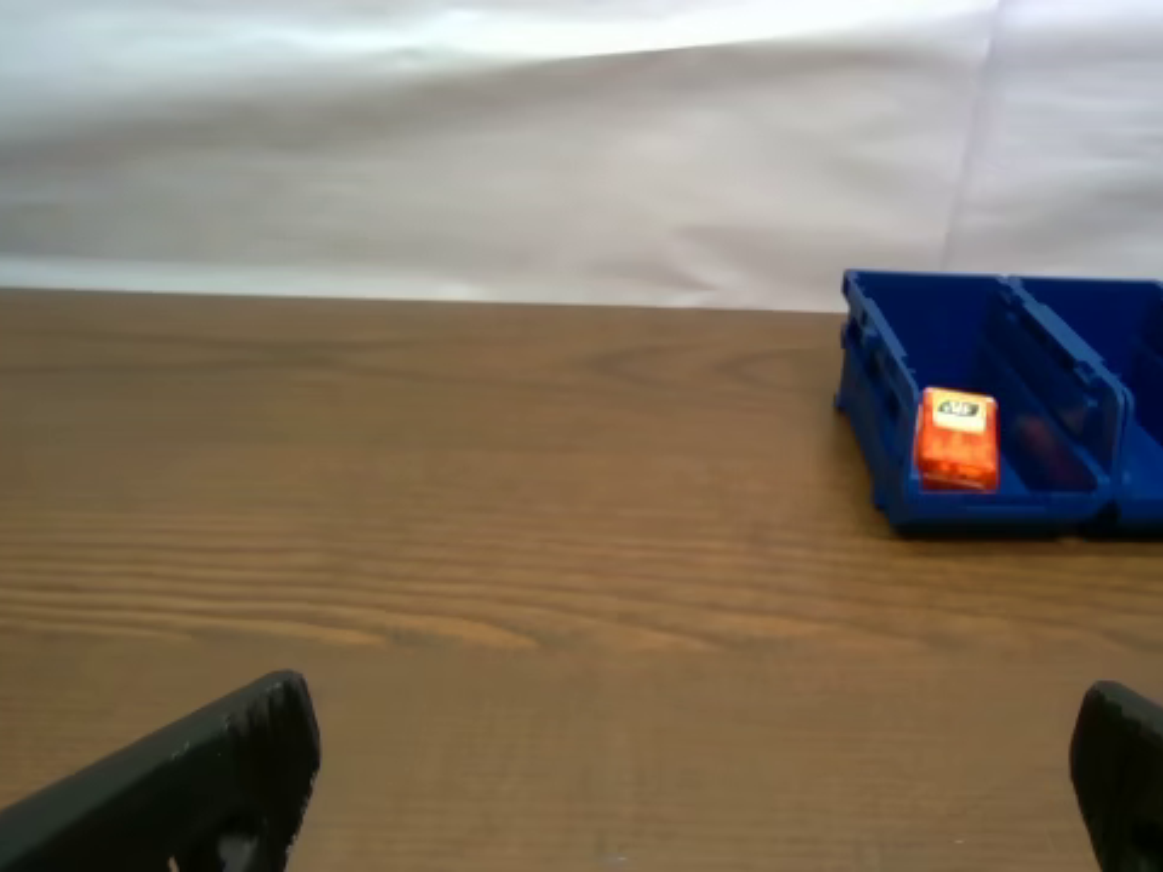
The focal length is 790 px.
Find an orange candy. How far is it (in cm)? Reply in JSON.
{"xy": [955, 420], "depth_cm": 39.4}
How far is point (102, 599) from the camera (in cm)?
33.5
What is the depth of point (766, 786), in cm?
27.4
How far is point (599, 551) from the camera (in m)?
0.375
